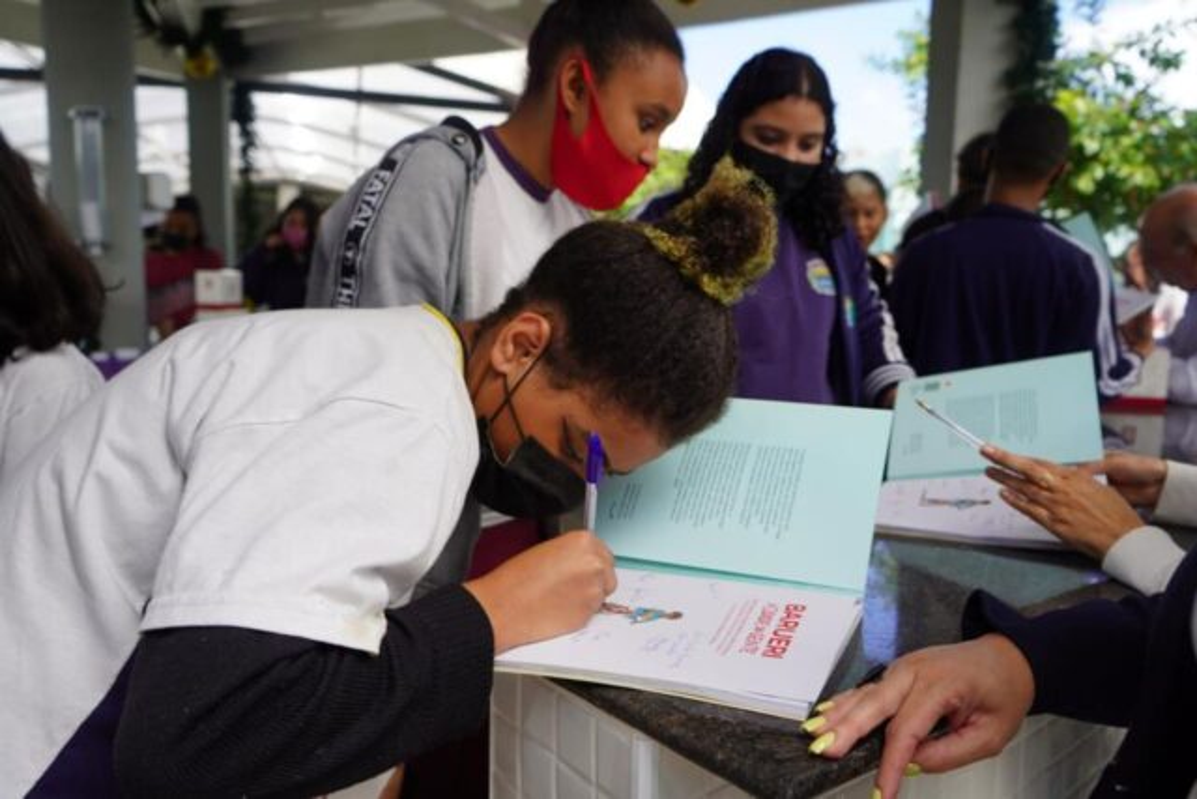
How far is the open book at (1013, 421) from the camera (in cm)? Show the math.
Opposite edges: (888, 450), (1104, 450)
Physical span ≈ 30.3 cm
Span in pixels = 1104 − 888 = 216 px
Focal length ≈ 920 px
Depth = focal length × physical span / span in pixels = 920 × 30.3 / 216 = 129.1 cm
